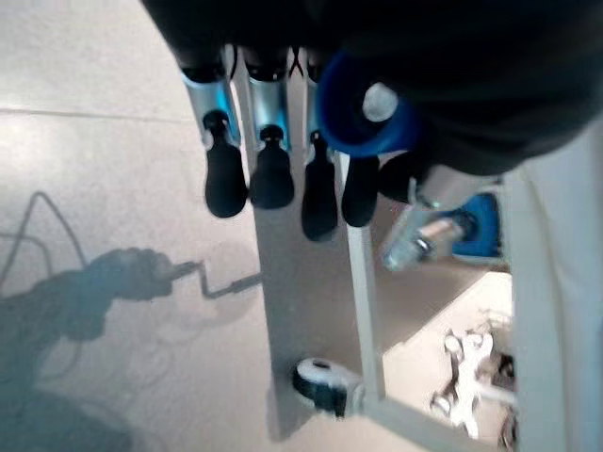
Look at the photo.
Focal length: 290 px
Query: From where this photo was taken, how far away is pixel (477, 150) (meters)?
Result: About 0.070 m
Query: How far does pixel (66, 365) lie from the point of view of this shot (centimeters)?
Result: About 39.2 cm
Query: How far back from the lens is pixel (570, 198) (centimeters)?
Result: About 20.8 cm
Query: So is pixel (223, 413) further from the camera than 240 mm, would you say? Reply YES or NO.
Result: YES
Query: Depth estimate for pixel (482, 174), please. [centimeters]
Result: About 7.8 cm
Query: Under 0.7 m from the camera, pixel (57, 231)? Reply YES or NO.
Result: YES
